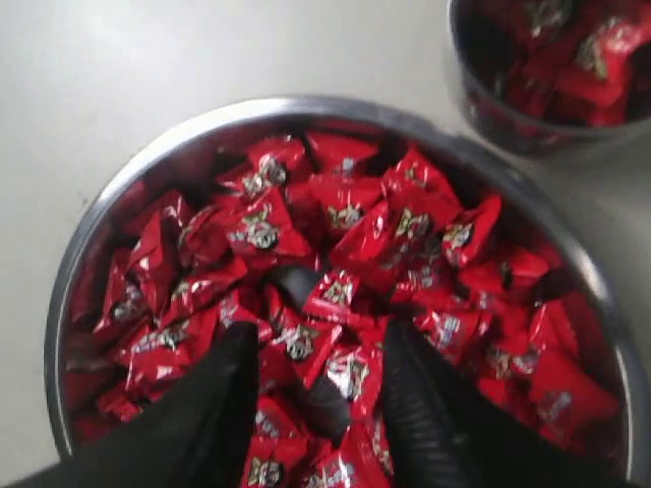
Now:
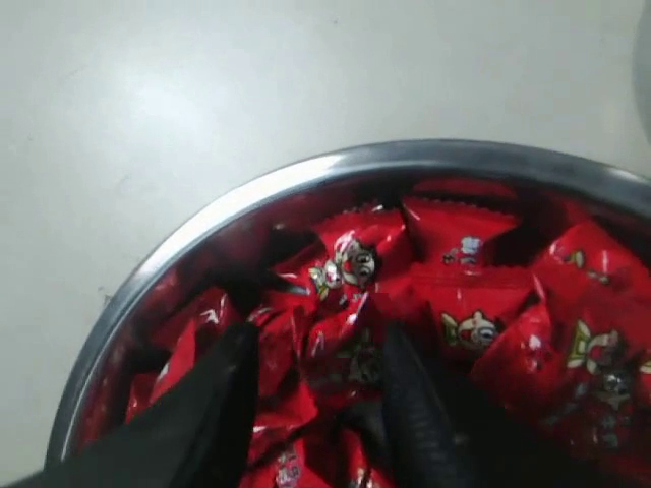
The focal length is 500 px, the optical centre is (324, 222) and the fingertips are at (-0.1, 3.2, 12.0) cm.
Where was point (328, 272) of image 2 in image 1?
[255, 181]
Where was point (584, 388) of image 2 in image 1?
[405, 248]
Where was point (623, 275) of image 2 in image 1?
[434, 182]
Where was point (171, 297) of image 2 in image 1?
[139, 199]
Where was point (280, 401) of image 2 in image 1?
[221, 265]
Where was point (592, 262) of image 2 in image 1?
[418, 175]
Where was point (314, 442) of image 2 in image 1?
[246, 292]
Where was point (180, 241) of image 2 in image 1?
[144, 159]
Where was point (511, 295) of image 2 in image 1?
[370, 194]
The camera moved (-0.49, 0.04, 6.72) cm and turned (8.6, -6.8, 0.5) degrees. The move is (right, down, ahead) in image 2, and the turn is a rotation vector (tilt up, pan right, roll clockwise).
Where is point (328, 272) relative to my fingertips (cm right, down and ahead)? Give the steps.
In image 1: (255, 181)
Lens distortion: small
Corrected for the turn = (255, 181) rotated by (-8.6, 6.8, -0.5) degrees = (315, 257)
Disparity in y = 257 - 272 = -15 px
Pixels from centre = 257 - 222 = 35 px
Depth = (focal length × move down - pixels from centre × move ahead) / disparity = (500 × 0.04 - 35 × 6.72) / (-15) = (20 - 235.2) / (-15) = -215.2 / (-15) = 14.3 cm
Right of the camera = (x - centre x) × depth / focal length = (328 - 324) × 14.3 / 500 = 0.1 cm
Down from the camera = (y - centre y) × depth / focal length = (272 - 222) × 14.3 / 500 = 1.4 cm
Offset = (right, down, depth) - fingertips = (0.1, 1.4, 14.3) - (-0.1, 3.2, 12.0) = (0.2, -1.8, 2.3) cm
Between the fingers? no
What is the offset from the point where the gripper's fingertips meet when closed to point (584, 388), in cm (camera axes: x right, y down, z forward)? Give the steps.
In image 1: (405, 248)
Lens distortion: small
Corrected for the turn = (405, 248) rotated by (-8.6, 6.8, -0.5) degrees = (470, 325)
Disparity in x = 470 - 584 = -114 px
Pixels from centre = 470 - 324 = 146 px
Depth = (focal length × move right - pixels from centre × move ahead) / disparity = (500 × (-0.49) - 146 × 6.72) / (-114) = (-245 - 981.12) / (-114) = -1226.12 / (-114) = 10.8 cm
Right of the camera = (x - centre x) × depth / focal length = (584 - 324) × 10.8 / 500 = 5.6 cm
Down from the camera = (y - centre y) × depth / focal length = (388 - 222) × 10.8 / 500 = 3.6 cm
Offset = (right, down, depth) - fingertips = (5.6, 3.6, 10.8) - (-0.1, 3.2, 12.0) = (5.7, 0.4, -1.2) cm
Between the fingers? no
